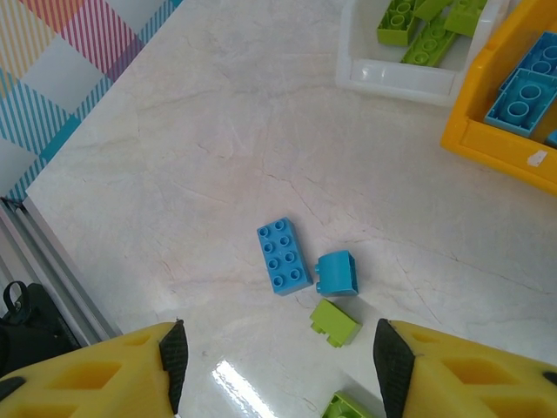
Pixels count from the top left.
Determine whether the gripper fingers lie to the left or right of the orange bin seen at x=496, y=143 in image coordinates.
Left.
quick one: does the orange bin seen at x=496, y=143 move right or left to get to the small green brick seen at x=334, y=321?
Left.
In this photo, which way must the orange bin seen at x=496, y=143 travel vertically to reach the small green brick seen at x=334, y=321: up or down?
Down.
